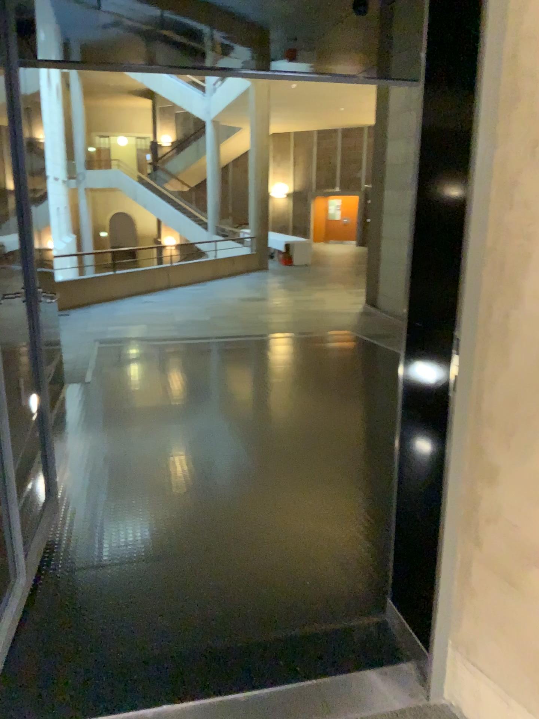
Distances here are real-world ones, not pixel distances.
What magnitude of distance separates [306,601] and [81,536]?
1129 mm

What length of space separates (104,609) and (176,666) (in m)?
0.44

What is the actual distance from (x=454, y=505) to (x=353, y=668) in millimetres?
686

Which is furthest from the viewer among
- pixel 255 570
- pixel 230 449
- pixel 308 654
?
pixel 230 449

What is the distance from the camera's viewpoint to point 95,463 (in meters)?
3.66

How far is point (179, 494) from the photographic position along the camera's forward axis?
10.5 ft

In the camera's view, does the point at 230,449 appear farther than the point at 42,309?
Yes

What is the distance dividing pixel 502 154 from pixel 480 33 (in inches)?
11.1

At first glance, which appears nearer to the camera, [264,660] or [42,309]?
[264,660]

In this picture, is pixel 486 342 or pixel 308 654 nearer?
pixel 486 342

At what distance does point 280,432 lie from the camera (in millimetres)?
4012

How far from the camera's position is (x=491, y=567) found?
157 centimetres

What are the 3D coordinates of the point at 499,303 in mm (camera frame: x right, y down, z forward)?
(556, -116, 1442)

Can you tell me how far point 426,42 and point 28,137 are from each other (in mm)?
1680

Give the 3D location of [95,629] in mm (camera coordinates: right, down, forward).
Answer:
(-609, 977, 2113)

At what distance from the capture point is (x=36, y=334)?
268cm

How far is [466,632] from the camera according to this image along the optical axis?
1686 mm

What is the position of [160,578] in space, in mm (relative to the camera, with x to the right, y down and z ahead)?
(-437, 915, 2420)

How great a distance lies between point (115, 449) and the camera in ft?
12.7

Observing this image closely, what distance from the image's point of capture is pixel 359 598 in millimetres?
2275

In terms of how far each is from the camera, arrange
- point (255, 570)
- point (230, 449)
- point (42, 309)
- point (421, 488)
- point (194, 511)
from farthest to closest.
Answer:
point (230, 449) > point (194, 511) > point (42, 309) > point (255, 570) > point (421, 488)

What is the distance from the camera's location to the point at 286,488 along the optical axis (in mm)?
3262

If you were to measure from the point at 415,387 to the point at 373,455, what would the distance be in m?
1.91
